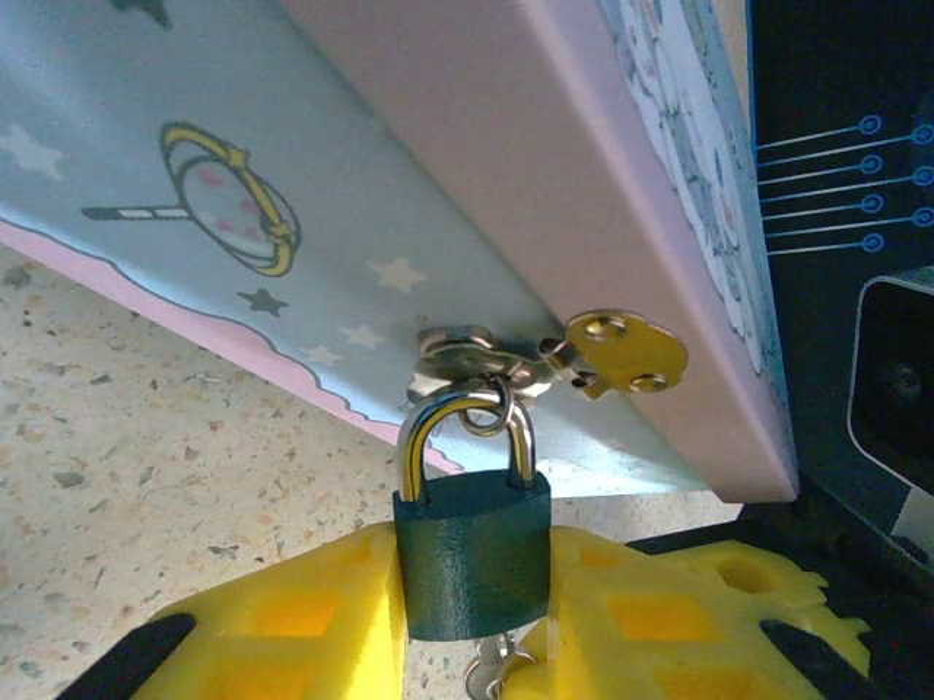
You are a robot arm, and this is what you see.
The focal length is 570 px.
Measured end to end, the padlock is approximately 3.8cm.
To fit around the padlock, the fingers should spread 2.4cm.
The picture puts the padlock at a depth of 8.2cm.
